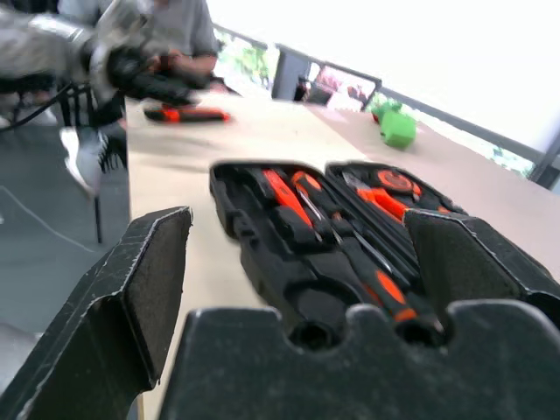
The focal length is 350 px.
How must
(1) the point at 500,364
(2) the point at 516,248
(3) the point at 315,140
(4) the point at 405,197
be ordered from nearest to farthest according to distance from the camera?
(1) the point at 500,364 < (2) the point at 516,248 < (4) the point at 405,197 < (3) the point at 315,140

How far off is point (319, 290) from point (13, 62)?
1.392 ft

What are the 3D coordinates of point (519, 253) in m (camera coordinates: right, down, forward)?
(0.046, 0.009, 0.065)

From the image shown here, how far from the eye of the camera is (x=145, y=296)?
64 millimetres

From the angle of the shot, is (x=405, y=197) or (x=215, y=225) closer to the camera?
(x=215, y=225)

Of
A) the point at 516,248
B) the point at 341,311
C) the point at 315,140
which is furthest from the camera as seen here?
the point at 315,140

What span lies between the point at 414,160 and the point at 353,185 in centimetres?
27.7

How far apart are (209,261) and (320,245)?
0.321ft

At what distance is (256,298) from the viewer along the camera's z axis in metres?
0.25

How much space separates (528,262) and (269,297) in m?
0.20

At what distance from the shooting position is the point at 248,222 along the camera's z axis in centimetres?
29.7

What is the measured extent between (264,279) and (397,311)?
0.10 meters

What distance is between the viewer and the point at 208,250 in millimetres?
289

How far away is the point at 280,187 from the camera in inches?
14.62

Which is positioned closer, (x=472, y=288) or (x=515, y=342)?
(x=515, y=342)

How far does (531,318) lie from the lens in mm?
48

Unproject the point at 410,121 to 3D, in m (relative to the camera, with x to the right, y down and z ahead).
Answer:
(0.272, -0.175, 0.702)

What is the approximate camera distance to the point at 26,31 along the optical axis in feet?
1.26

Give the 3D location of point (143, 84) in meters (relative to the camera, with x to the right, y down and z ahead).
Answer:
(-0.156, -0.144, 0.406)

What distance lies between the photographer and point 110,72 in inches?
15.53

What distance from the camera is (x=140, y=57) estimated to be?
403 mm

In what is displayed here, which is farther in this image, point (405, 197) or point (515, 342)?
point (405, 197)

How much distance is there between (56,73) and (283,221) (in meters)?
0.34
